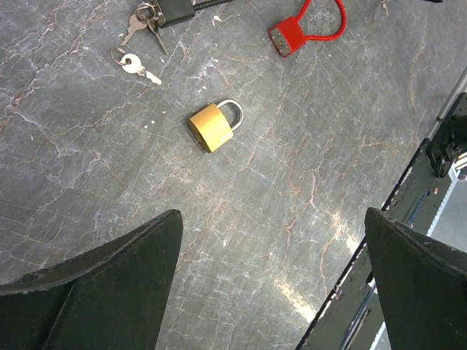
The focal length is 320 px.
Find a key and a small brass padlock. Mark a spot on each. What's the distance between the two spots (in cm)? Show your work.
Key: at (136, 25), depth ≈ 26.1 cm
Small brass padlock: at (212, 129), depth ≈ 28.8 cm
Difference across the image ≈ 10.2 cm
Depth difference = 28.8 - 26.1 = 2.7 cm
Distance = √(difference across the image² + depth difference²) = √(10.2² + 2.7²) = 10.6 cm
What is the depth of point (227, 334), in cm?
31.1
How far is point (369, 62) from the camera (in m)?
0.455
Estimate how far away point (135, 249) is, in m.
0.099
